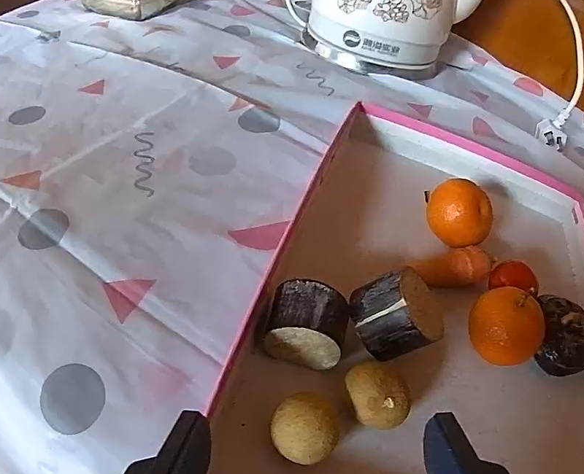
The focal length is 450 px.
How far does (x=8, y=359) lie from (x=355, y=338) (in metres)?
0.16

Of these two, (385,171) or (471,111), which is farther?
(471,111)

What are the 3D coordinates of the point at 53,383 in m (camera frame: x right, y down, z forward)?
(-0.102, 0.058, 0.163)

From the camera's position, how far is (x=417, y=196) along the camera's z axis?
0.29 m

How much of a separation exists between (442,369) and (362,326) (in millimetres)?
53

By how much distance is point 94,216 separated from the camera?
23.1 cm

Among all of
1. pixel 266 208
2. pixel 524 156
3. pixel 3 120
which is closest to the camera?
pixel 266 208

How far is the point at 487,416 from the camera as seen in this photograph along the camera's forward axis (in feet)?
0.59

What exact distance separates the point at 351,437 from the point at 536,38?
506mm

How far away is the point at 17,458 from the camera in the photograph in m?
0.15

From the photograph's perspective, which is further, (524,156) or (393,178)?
(524,156)

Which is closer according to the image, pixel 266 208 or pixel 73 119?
pixel 266 208

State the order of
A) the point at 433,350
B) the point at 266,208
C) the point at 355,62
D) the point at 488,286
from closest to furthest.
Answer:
the point at 433,350 < the point at 488,286 < the point at 266,208 < the point at 355,62

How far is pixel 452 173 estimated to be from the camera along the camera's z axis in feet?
1.04

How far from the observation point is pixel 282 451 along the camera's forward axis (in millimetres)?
144

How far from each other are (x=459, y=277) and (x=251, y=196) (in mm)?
126

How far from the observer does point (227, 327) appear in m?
0.20

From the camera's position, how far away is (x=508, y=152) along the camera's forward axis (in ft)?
1.12

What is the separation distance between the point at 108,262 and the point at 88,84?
0.694 feet

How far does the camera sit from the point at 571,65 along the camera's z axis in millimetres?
435

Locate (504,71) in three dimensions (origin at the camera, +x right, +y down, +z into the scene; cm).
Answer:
(24.5, -20.5, 46.6)

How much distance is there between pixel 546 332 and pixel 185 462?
18.9cm

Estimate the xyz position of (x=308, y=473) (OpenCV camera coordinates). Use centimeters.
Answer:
(0.6, 8.9, 15.2)
